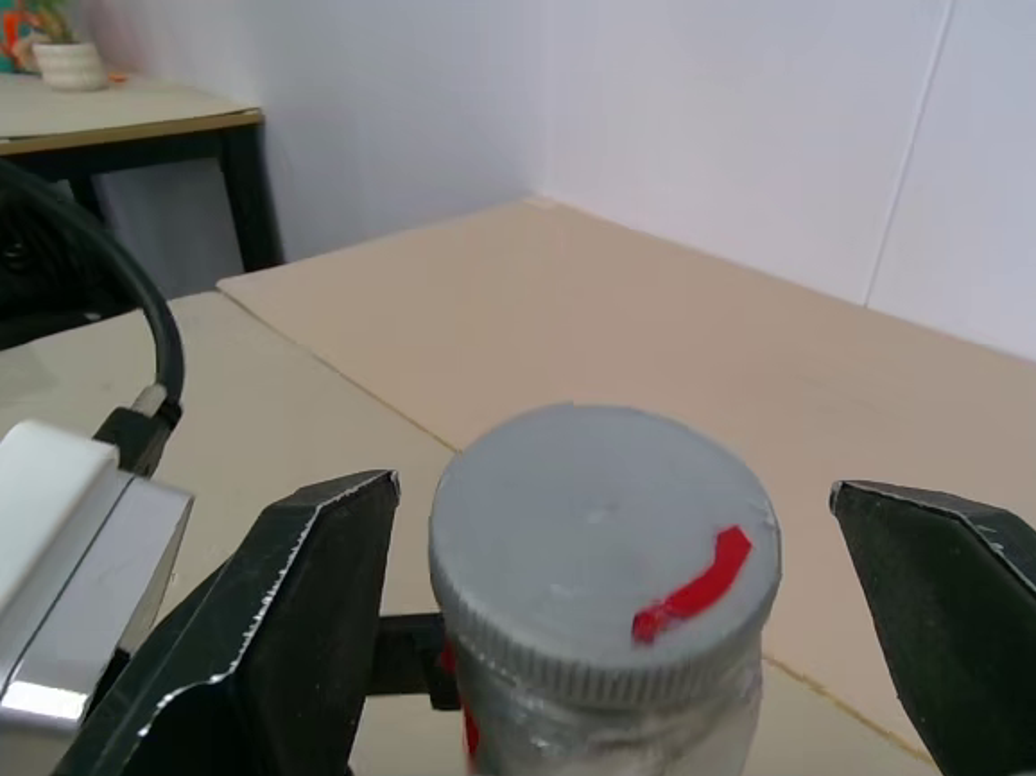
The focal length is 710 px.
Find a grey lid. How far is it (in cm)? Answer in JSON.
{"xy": [601, 536], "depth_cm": 8.0}
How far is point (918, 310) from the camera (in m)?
0.586
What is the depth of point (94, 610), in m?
0.100
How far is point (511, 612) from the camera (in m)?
0.071
